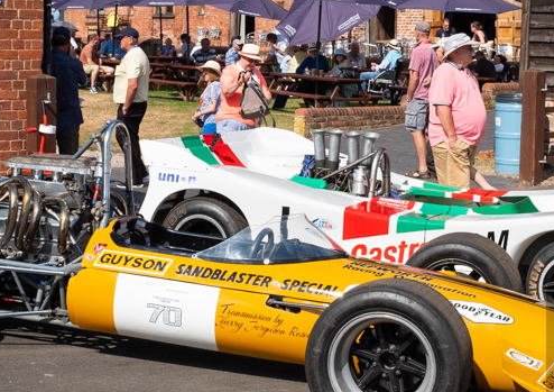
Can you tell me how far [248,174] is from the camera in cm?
723

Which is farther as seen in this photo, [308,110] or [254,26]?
[254,26]

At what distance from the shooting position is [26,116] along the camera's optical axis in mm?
11006

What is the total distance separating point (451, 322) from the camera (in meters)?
4.63

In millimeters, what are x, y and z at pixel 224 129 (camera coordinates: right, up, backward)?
(-503, 639, -10336)

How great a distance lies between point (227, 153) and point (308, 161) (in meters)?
0.62

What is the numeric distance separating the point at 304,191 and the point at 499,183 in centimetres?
646

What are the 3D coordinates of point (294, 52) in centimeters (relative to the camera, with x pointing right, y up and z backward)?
(46, 383, -2860)

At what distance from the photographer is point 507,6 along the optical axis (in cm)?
2338

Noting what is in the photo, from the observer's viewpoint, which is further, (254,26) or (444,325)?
(254,26)

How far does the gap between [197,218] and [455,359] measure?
2873mm

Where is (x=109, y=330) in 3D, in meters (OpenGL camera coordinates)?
(-0.89, -0.71, -5.67)

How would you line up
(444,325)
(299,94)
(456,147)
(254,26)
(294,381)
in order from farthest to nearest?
(254,26)
(299,94)
(456,147)
(294,381)
(444,325)

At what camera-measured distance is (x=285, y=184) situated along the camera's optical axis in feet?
23.6

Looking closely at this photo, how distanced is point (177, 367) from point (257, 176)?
5.83ft

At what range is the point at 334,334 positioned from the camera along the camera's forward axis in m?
4.81

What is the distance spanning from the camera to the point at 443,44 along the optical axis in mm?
9326

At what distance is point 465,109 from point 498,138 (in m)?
5.21

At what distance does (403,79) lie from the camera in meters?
22.4

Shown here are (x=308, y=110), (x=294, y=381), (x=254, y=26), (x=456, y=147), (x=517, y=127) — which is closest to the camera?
(x=294, y=381)

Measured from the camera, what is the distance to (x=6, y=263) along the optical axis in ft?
19.5

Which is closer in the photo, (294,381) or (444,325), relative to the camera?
(444,325)

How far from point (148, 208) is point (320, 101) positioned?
13955mm
